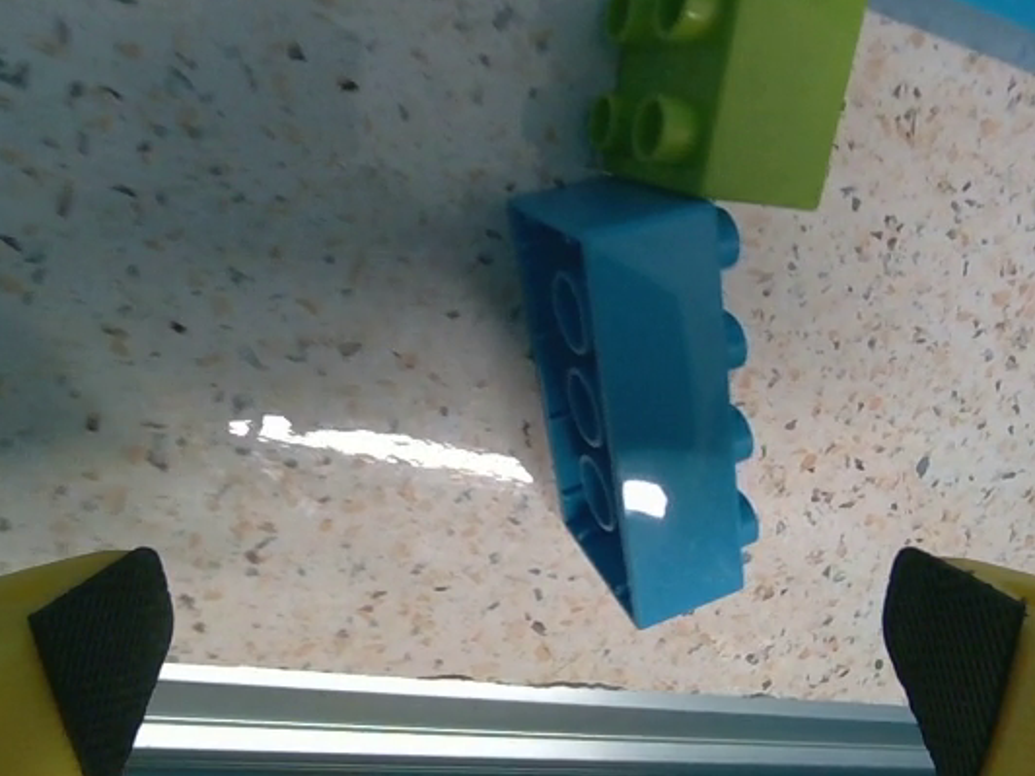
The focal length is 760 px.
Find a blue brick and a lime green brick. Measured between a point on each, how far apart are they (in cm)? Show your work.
Blue brick: at (644, 397), depth ≈ 10.4 cm
Lime green brick: at (732, 72), depth ≈ 9.4 cm
Offset across the image ≈ 4.3 cm
Depth offset = 10.4 − 9.4 = 1.0 cm
Distance = √(offset across the image² + depth offset²) = √(4.3² + 1.0²) = 4.4 cm
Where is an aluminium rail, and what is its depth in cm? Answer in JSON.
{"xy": [537, 714], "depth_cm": 15.4}
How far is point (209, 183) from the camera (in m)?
0.107
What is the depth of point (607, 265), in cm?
9.7
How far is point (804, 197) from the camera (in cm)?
10.3
